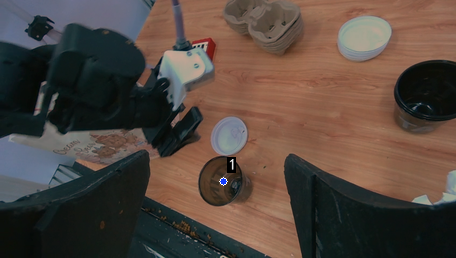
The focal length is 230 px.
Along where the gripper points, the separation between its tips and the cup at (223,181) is 14.3 cm.
